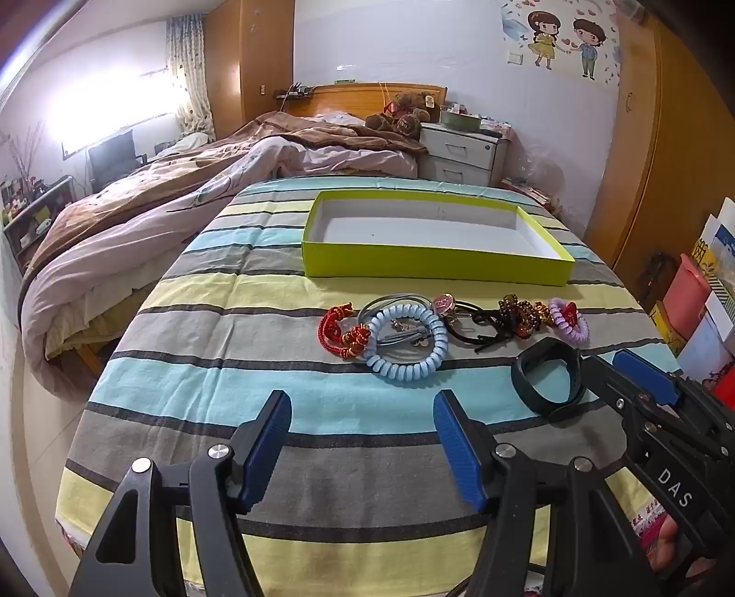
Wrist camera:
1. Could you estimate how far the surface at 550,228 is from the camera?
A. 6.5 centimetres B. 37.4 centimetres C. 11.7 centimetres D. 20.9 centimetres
B. 37.4 centimetres
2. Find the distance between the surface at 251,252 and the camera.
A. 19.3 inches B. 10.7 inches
B. 10.7 inches
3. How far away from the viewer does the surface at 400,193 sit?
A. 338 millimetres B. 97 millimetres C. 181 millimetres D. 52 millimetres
A. 338 millimetres
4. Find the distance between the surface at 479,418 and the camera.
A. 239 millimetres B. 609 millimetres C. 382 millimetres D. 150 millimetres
D. 150 millimetres
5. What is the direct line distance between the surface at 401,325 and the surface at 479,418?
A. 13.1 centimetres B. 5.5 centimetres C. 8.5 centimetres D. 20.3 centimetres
C. 8.5 centimetres
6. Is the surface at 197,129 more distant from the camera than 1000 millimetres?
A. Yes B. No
A. Yes
